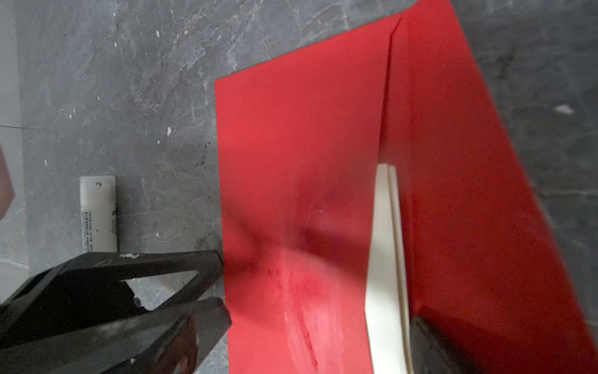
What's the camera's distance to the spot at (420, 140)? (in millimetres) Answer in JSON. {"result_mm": 90}
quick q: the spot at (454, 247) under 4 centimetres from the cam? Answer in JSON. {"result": false}
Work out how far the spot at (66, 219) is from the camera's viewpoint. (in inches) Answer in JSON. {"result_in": 13.1}
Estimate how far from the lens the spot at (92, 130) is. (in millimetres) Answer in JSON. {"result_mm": 267}
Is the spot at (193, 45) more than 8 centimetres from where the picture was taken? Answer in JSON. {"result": true}
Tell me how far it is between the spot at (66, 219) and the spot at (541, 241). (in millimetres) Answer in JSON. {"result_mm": 460}
